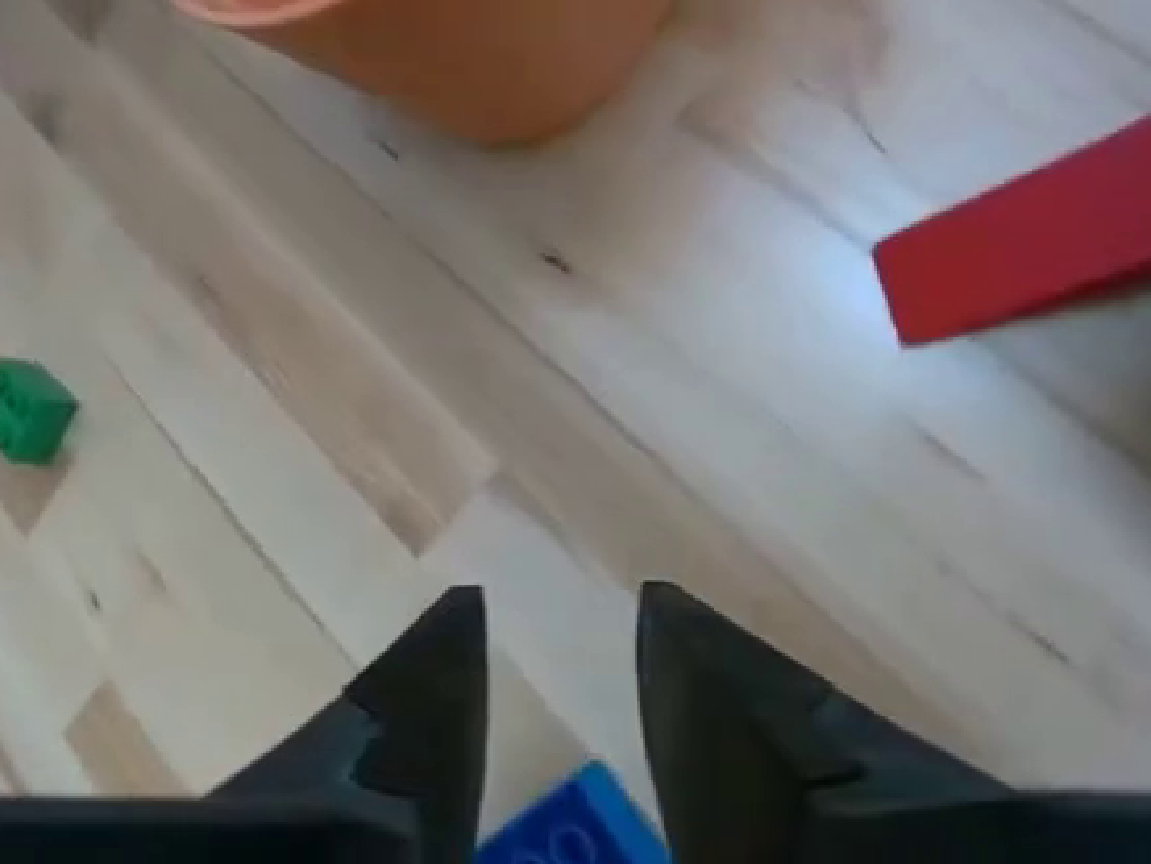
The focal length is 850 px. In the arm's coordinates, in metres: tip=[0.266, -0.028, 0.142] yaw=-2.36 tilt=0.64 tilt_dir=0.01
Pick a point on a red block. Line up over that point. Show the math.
Red block: at (1097, 222)
Spot straight below the gripper: (751, 583)
Error right in the picture ≈ 0.080 m
Error up in the picture ≈ 0.082 m
Picture right, in the arm's axes = (cos(yaw), sin(yaw)) = (cos(-2.36), sin(-2.36)) = (-0.710, -0.704)
Picture up, in the arm's axes = (-sin(yaw), cos(yaw)) = (0.704, -0.710)
Move = error right * picture right + error up * picture up = 0.080 * (-0.710, -0.704) + 0.082 * (0.704, -0.710) = (0.001, -0.115) m
New position = tip + move = (0.266, -0.028) + (0.001, -0.115) = (0.267, -0.143) m
Length of the move = sqrt(0.001^2 + (-0.115)^2) = 0.115 m
Already lined up (within 0.02 m)? 0.115 >= 0.02, so no
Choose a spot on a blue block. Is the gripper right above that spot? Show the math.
Blue block: at (575, 857)
Spot straight below the gripper: (751, 583)
Error right in the picture ≈ -0.045 m
Error up in the picture ≈ -0.077 m
Picture right, in the arm's axes = (cos(yaw), sin(yaw)) = (cos(-2.36), sin(-2.36)) = (-0.710, -0.704)
Picture up, in the arm's axes = (-sin(yaw), cos(yaw)) = (0.704, -0.710)
Move = error right * picture right + error up * picture up = -0.045 * (-0.710, -0.704) + (-0.077) * (0.704, -0.710) = (-0.022, 0.086) m
New position = tip + move = (0.266, -0.028) + (-0.022, 0.086) = (0.244, 0.058) m
Length of the move = sqrt((-0.022)^2 + 0.086^2) = 0.089 m
Lined up (within 0.02 m)? 0.089 >= 0.02, so no
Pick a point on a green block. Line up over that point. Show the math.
Green block: at (25, 409)
Spot straight below the gripper: (751, 583)
Error right in the picture ≈ -0.277 m
Error up in the picture ≈ 0.063 m
Picture right, in the arm's axes = (cos(yaw), sin(yaw)) = (cos(-2.36), sin(-2.36)) = (-0.710, -0.704)
Picture up, in the arm's axes = (-sin(yaw), cos(yaw)) = (0.704, -0.710)
Move = error right * picture right + error up * picture up = -0.277 * (-0.710, -0.704) + 0.063 * (0.704, -0.710) = (0.241, 0.150) m
New position = tip + move = (0.266, -0.028) + (0.241, 0.150) = (0.507, 0.122) m
Length of the move = sqrt(0.241^2 + 0.150^2) = 0.284 m
Already lined up (within 0.02 m)? 0.284 >= 0.02, so no
